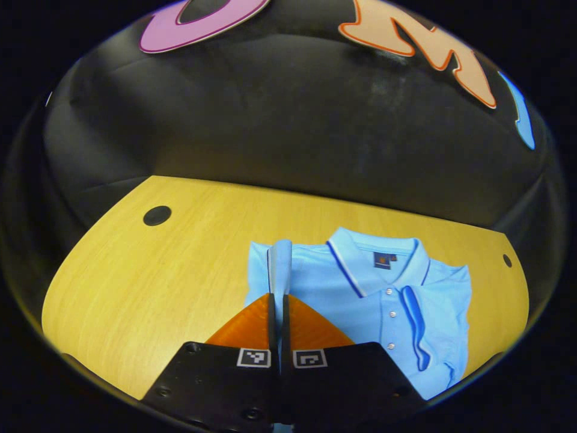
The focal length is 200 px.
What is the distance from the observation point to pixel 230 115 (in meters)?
0.244

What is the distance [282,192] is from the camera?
0.344 metres

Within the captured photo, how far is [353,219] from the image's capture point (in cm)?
30.1

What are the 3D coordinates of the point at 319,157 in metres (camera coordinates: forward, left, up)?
(0.286, -0.049, 0.104)

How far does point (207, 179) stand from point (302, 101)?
24.4 centimetres

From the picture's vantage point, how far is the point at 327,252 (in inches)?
9.21

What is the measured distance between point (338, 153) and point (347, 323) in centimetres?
26.0

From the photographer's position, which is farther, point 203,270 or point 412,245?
point 412,245

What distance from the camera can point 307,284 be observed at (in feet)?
0.653

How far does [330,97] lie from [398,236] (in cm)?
26.2

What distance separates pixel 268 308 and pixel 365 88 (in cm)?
29.9

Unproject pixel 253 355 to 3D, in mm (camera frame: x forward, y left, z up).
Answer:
(60, 14, -67)

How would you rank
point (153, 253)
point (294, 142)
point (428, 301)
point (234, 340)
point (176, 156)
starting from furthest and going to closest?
point (176, 156) → point (294, 142) → point (153, 253) → point (428, 301) → point (234, 340)

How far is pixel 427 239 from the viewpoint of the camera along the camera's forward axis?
0.906 feet

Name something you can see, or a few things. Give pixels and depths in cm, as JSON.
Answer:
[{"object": "wooden table", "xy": [137, 288], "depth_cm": 16.6}, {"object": "light blue polo shirt", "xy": [378, 300], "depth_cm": 17.9}]

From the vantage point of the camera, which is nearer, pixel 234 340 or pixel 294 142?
pixel 234 340

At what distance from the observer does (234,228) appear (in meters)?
0.265

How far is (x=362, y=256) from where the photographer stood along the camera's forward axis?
227 millimetres
